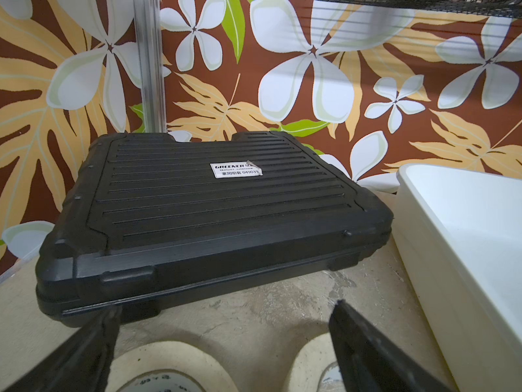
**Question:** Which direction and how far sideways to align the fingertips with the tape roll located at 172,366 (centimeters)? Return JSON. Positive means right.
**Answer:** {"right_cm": -3.9}

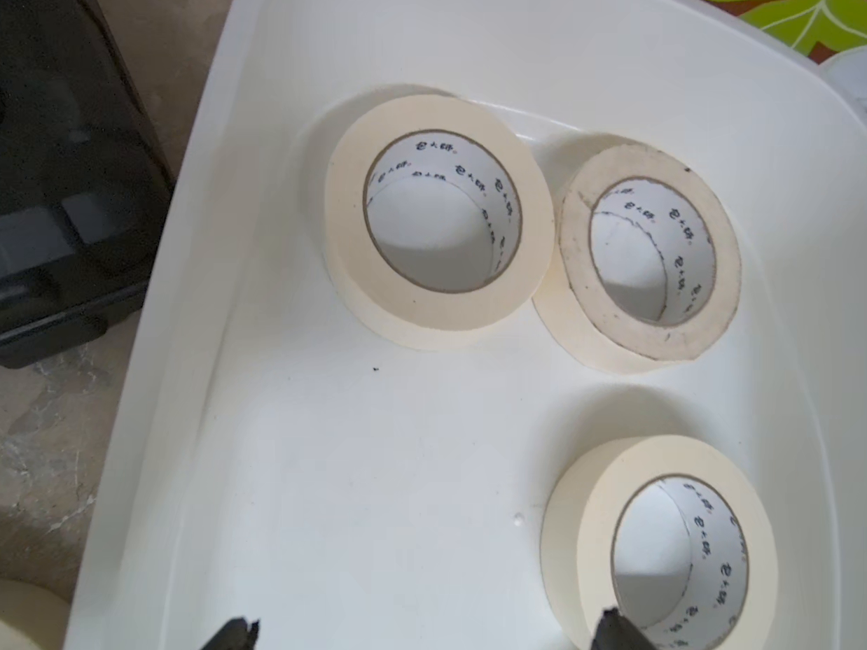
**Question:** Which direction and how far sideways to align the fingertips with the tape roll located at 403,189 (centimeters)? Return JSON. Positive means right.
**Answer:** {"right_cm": -1.6}

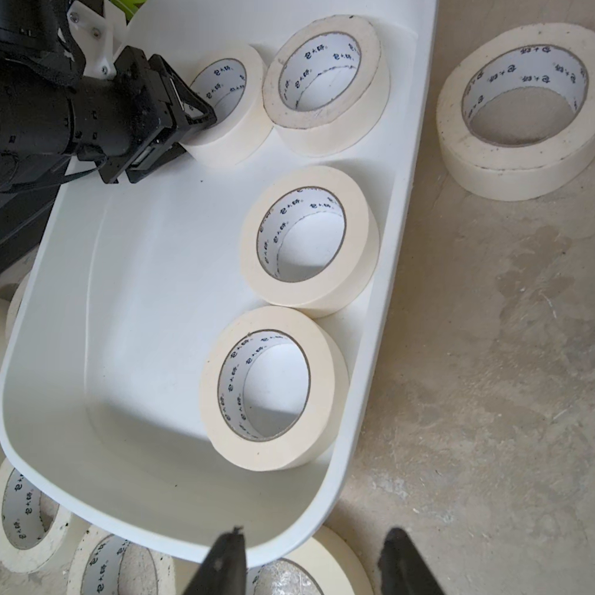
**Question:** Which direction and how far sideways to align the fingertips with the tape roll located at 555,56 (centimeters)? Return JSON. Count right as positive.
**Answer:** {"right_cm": 17.9}

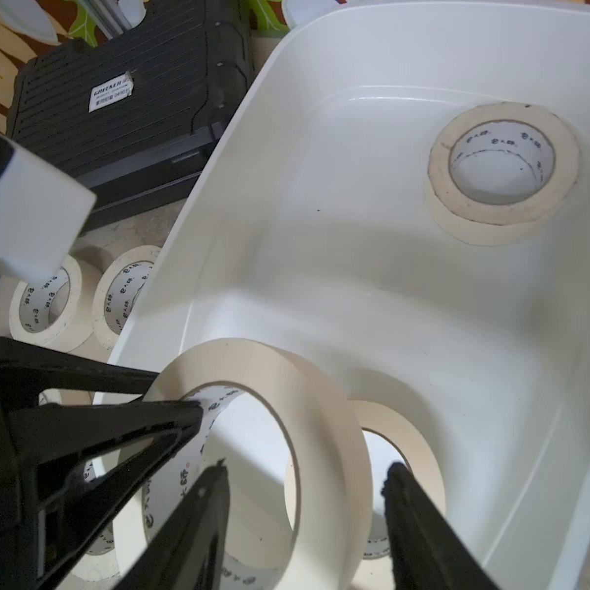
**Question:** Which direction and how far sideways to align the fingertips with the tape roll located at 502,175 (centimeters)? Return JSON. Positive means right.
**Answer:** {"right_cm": 18.8}

